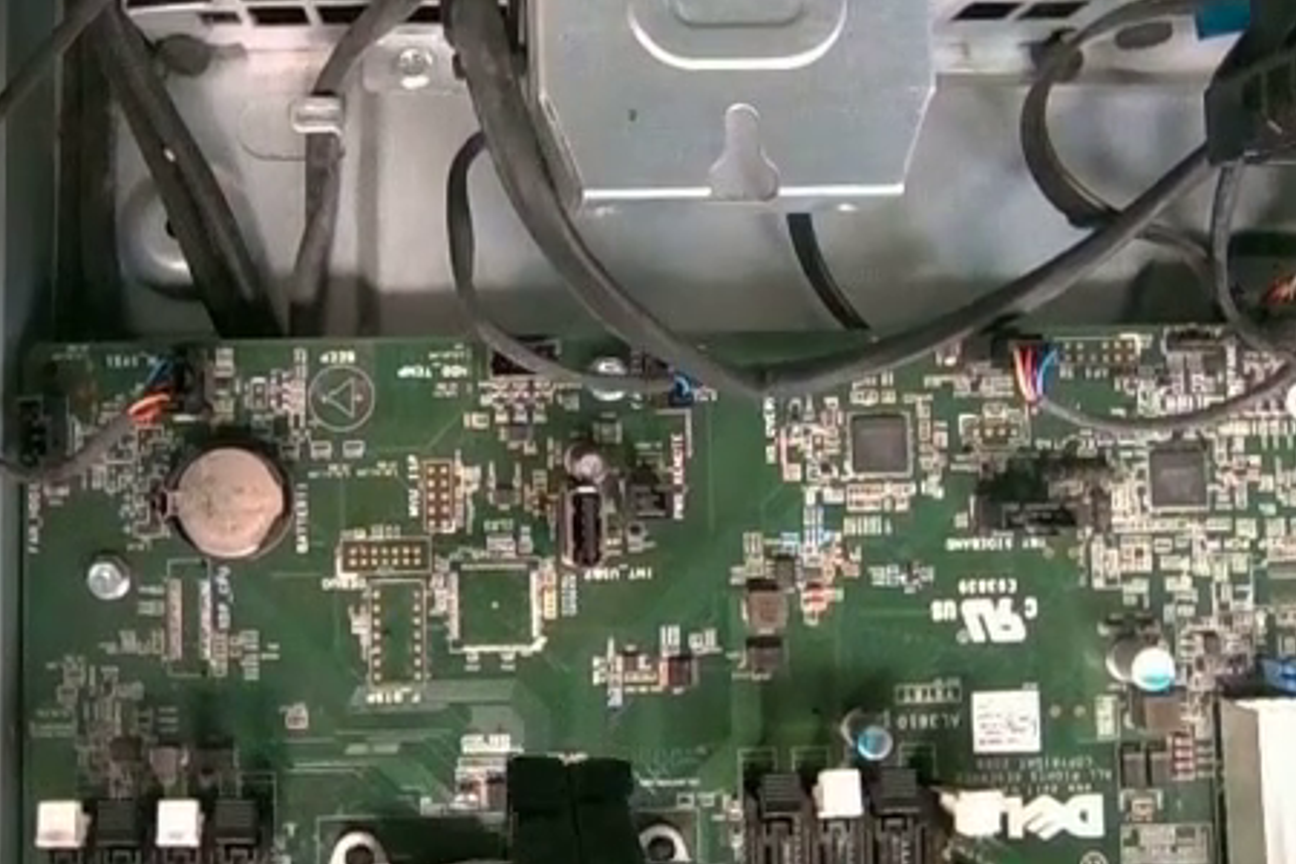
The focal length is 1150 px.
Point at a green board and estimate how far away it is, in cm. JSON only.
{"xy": [810, 565], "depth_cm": 21.6}
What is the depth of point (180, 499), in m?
0.209
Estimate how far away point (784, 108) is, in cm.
13.8
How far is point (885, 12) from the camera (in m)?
0.139
